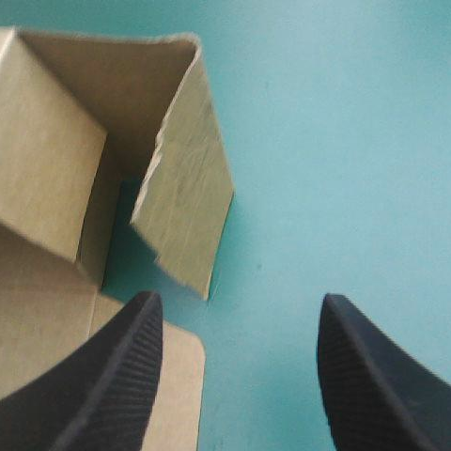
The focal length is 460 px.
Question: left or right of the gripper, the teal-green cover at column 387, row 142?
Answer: Right.

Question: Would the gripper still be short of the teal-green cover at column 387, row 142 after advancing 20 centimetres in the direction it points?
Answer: Yes.

